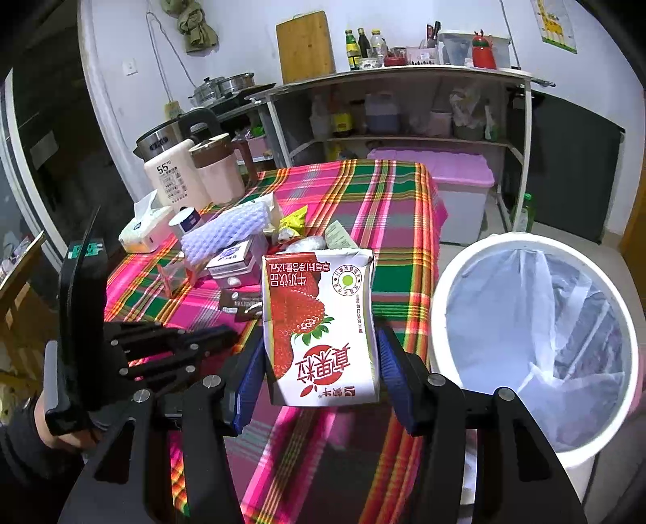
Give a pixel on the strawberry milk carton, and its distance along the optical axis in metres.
[319, 327], 0.10 metres
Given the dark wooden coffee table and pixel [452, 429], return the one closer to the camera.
Not in the image.
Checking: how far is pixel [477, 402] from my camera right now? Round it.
0.06 metres.
